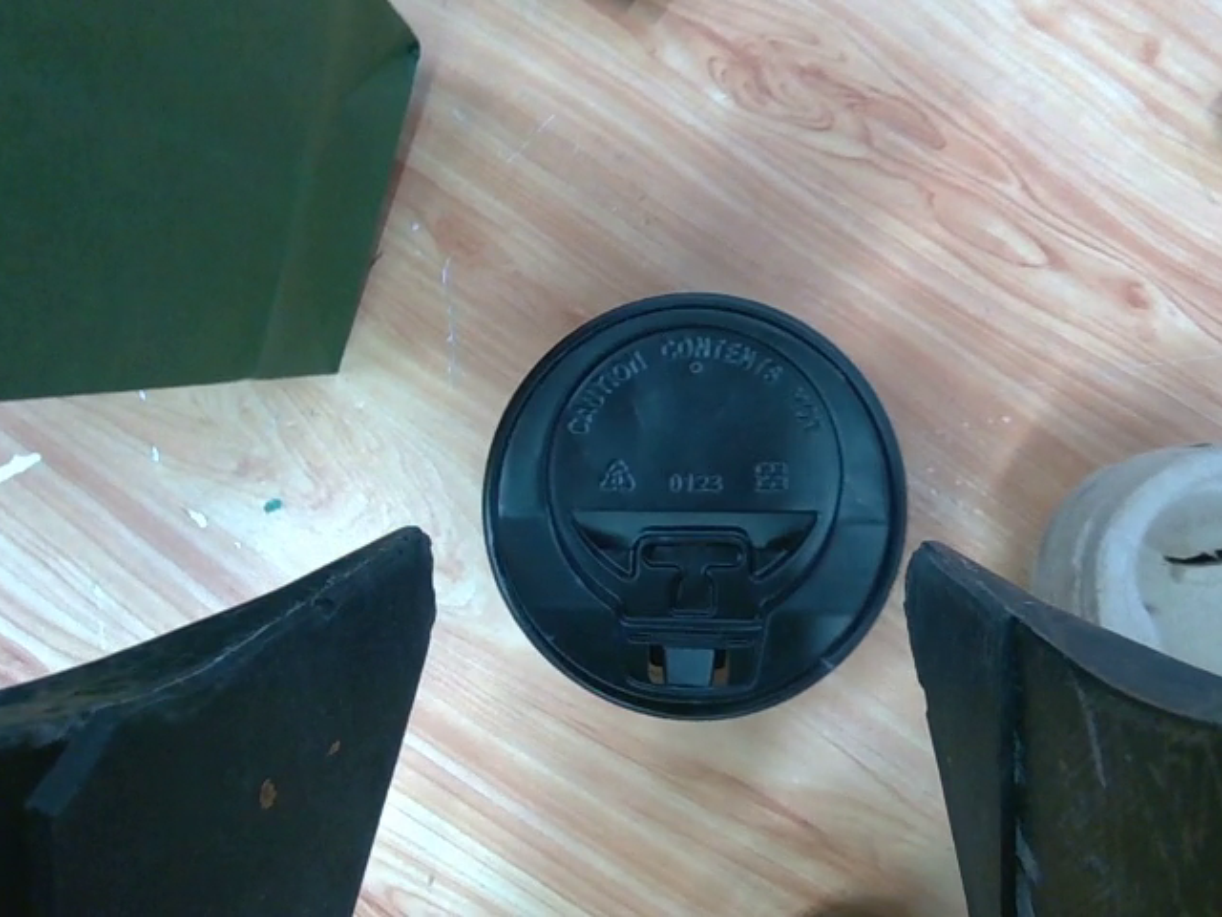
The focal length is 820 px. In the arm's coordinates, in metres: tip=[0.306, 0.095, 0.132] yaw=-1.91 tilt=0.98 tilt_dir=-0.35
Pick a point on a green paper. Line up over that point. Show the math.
Green paper: pixel (149, 144)
Going straight down, the gripper lands at: (670, 551)
Offset right in the picture ≈ -0.105 m
Offset up in the picture ≈ 0.083 m
Picture right, in the arm's axes = (cos(yaw), sin(yaw)) = (cos(-1.91), sin(-1.91)) = (-0.333, -0.943)
Picture up, in the arm's axes = (-sin(yaw), cos(yaw)) = (0.943, -0.333)
Move = offset right × picture right + offset up × picture up = -0.105 × (-0.333, -0.943) + 0.083 × (0.943, -0.333) = (0.113, 0.071) m
New position = tip + move = (0.306, 0.095) + (0.113, 0.071) = (0.419, 0.166) m
Length of the move = √(0.113² + 0.071²) = 0.133 m
Lined up before the move (within 0.02 m)? 0.133 ≥ 0.02, so no
